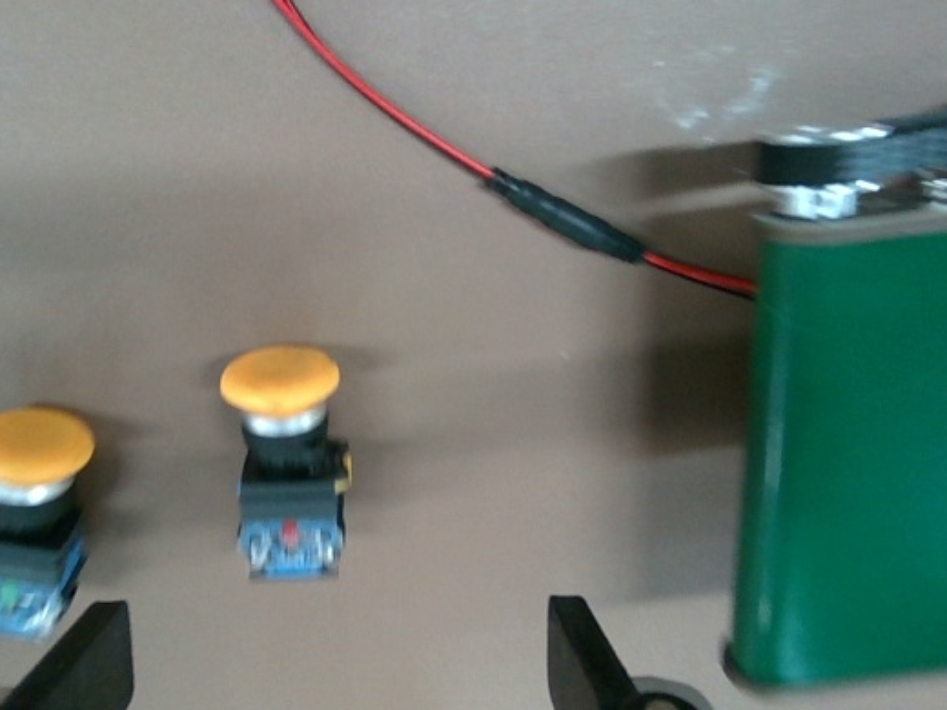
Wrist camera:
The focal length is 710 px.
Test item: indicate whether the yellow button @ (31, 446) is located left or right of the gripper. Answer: To reach the yellow button @ (31, 446), the hand has to go left.
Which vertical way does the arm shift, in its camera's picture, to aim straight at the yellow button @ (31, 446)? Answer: The gripper, to aim squarely at the yellow button @ (31, 446), must move in the image up.
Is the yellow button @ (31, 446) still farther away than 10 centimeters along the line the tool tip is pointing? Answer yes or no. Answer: no
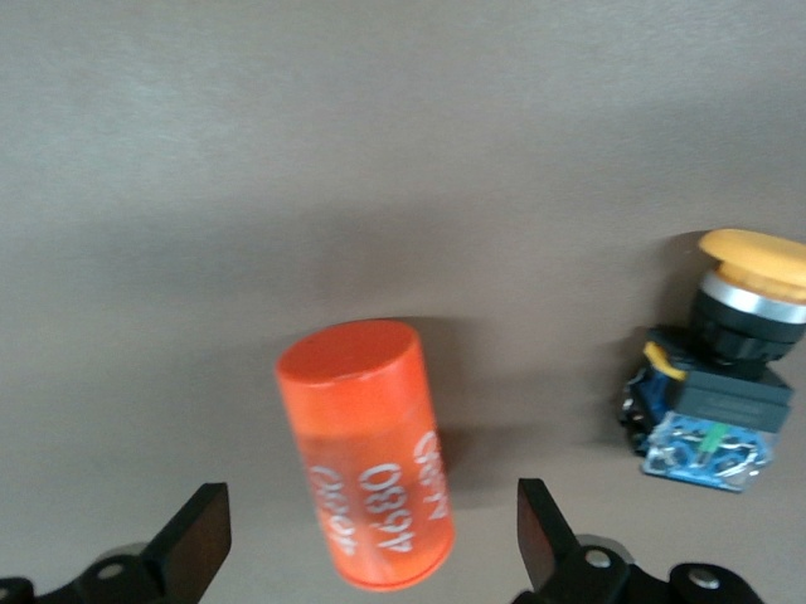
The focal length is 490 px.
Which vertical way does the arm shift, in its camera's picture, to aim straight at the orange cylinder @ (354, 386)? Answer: The gripper, to aim squarely at the orange cylinder @ (354, 386), must move in the image up.
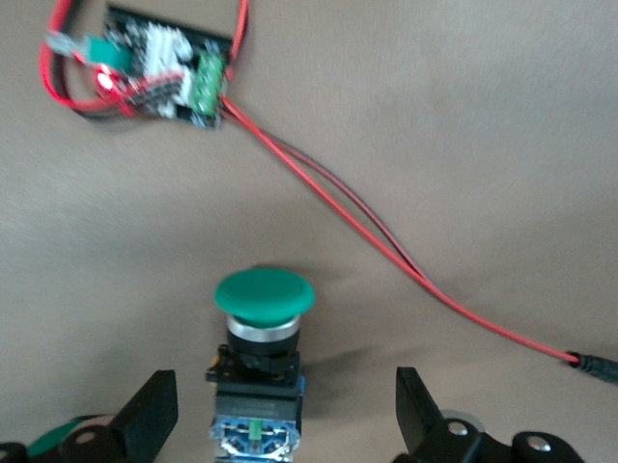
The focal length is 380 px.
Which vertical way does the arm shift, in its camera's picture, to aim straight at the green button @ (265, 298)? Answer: The gripper, to aim squarely at the green button @ (265, 298), must move in the image up.
